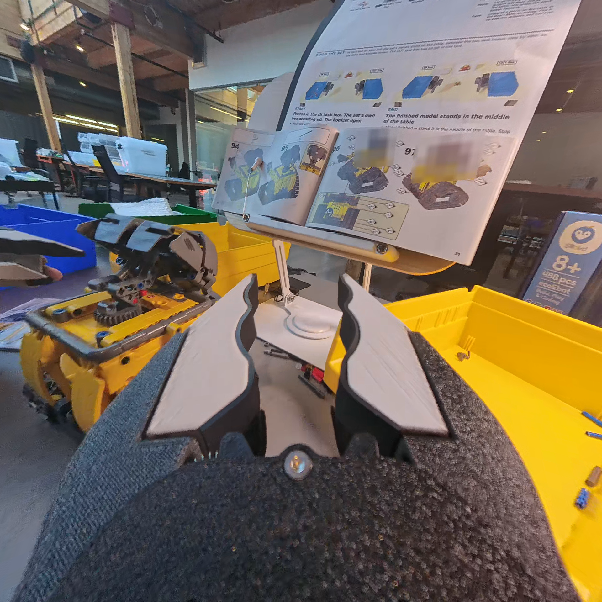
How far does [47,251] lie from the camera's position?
247 millimetres

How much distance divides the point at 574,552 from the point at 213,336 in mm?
289

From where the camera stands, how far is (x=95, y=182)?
3.631 meters

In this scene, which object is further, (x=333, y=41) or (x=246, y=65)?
(x=246, y=65)

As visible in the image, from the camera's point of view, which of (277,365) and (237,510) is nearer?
(237,510)

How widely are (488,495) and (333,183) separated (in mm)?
305

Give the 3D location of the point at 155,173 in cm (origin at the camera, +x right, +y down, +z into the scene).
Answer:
(-216.5, -189.5, 376.3)

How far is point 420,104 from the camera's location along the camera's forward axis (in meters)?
0.277

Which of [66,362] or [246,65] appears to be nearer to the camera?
[66,362]

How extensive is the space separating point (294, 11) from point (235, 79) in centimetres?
138.0

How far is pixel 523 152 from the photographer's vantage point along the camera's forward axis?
2729mm

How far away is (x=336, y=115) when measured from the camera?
0.323m

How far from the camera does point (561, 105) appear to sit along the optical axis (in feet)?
8.449

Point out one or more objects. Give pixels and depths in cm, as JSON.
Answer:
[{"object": "blue box", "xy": [563, 260], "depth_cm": 36.3}, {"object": "model", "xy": [114, 325], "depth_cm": 16.7}]

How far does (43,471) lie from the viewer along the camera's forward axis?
188mm

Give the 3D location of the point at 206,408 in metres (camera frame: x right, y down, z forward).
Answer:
(-0.025, 0.028, 0.066)

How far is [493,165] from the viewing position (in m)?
0.236

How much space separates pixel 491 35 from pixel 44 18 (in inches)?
316.42
